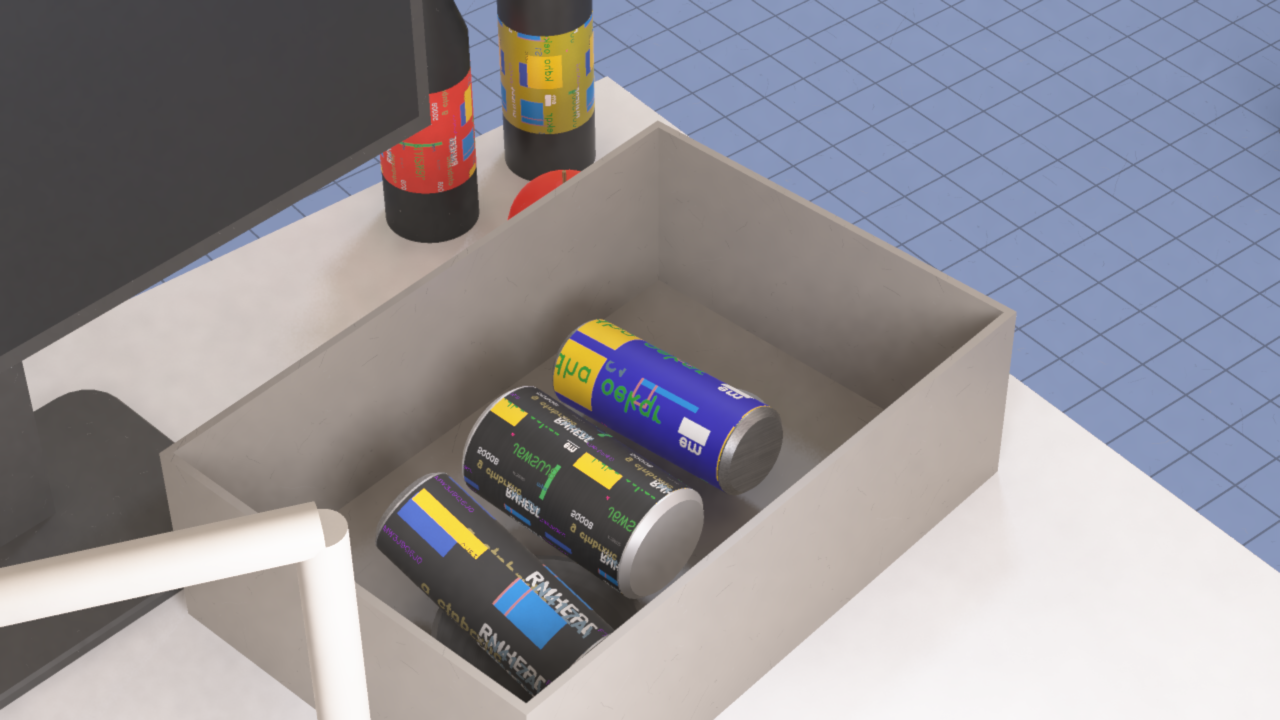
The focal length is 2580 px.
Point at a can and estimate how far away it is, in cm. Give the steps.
Location: (668, 406)
Opposite edges: (558, 350), (774, 463)
Apparent size = √((774 - 558)² + (463 - 350)²) = 244 px
Real size ≈ 14.0 cm
Distance = focal length · real size / apparent size = 2580 · 14.0 / 244 = 148.0 cm
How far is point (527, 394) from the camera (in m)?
1.384
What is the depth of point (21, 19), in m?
1.240
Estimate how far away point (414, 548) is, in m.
1.325
